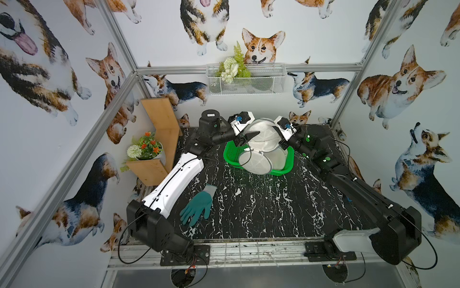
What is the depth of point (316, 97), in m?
1.118
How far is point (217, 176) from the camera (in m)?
0.998
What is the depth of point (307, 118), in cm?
125.6
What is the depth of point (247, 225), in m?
0.829
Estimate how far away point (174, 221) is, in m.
0.846
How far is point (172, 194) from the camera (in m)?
0.452
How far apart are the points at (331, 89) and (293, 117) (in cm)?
28.8
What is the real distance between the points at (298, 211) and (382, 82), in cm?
73.7
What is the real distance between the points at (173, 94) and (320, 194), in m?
1.000
